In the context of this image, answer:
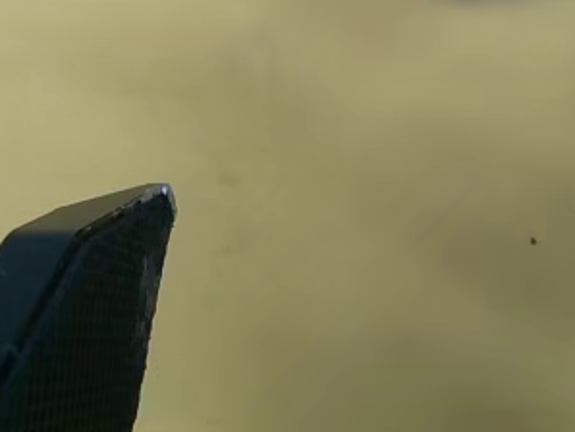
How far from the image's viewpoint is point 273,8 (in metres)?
0.23

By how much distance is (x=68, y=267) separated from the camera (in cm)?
7.3

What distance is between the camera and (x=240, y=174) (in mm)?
205

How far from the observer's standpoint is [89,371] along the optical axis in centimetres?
7.7

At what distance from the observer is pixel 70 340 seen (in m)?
0.07

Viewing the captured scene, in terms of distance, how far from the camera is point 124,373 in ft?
0.28

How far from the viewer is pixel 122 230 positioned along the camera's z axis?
3.40 inches
